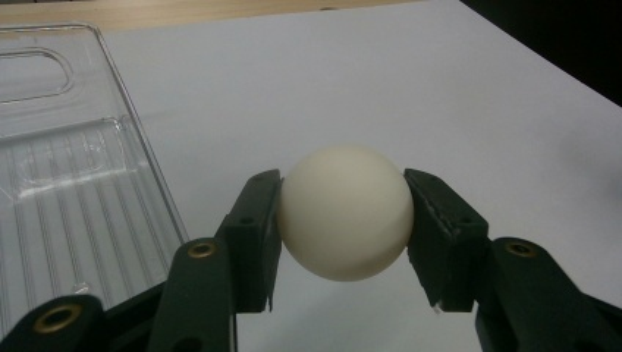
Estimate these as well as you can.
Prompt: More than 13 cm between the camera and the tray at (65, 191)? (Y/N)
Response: Y.

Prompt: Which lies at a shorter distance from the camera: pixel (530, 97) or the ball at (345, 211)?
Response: I'd say the ball at (345, 211).

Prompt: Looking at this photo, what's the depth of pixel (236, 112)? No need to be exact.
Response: I'd estimate 27 cm.

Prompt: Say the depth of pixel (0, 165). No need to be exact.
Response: Somewhere near 20 cm.

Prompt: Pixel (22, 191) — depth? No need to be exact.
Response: 19 cm from the camera.

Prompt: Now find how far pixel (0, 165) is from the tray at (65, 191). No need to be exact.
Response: Roughly 4 cm in a straight line.

